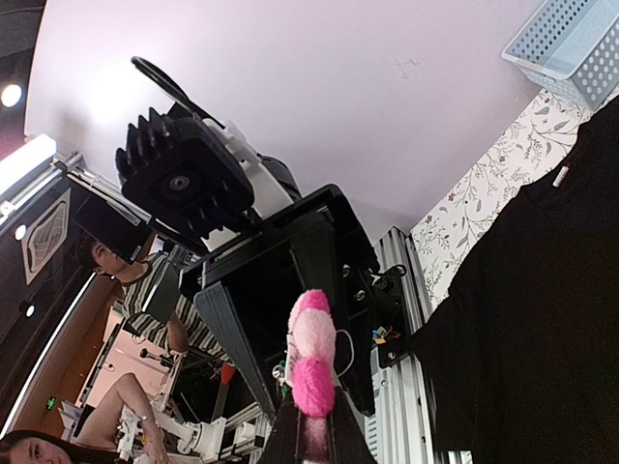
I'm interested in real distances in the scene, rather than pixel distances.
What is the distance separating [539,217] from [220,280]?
405 mm

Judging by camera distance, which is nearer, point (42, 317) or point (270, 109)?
point (270, 109)

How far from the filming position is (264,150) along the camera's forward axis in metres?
0.635

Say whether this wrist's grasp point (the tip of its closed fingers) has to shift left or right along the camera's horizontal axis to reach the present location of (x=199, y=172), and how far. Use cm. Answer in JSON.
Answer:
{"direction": "left", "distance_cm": 4.1}

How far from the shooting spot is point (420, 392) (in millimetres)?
408

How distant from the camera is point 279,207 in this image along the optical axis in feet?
0.648

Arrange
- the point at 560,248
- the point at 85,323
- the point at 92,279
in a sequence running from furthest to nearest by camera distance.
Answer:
the point at 92,279, the point at 85,323, the point at 560,248

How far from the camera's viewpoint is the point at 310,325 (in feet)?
0.280

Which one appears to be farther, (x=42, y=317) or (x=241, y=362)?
(x=42, y=317)

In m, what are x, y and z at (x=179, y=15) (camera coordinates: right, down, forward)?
(-0.237, -0.387, 0.476)

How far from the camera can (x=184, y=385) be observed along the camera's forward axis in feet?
10.279

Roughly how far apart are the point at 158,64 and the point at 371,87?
40.7cm

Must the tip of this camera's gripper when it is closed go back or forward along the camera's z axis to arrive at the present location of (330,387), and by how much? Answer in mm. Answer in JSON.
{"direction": "back", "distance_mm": 18}

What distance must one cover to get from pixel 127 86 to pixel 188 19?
190mm

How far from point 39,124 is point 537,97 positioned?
1.092 meters

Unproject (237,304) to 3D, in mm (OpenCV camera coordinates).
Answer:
(-34, 34, 149)

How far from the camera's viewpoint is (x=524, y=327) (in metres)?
0.315

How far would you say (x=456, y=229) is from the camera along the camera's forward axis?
0.524 meters

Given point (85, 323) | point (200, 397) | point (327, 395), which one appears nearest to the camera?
point (327, 395)

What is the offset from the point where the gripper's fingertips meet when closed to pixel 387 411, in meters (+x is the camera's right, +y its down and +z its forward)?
(0.114, 0.220, 0.346)

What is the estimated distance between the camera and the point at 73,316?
4041 millimetres

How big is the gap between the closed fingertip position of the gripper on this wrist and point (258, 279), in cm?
7.8

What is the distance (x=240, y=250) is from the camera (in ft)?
0.542

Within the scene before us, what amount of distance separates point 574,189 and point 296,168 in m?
0.497

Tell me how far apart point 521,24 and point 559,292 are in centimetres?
47.8

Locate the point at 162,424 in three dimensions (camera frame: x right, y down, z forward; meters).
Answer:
(-0.480, 0.626, 0.862)

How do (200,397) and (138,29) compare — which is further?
(200,397)
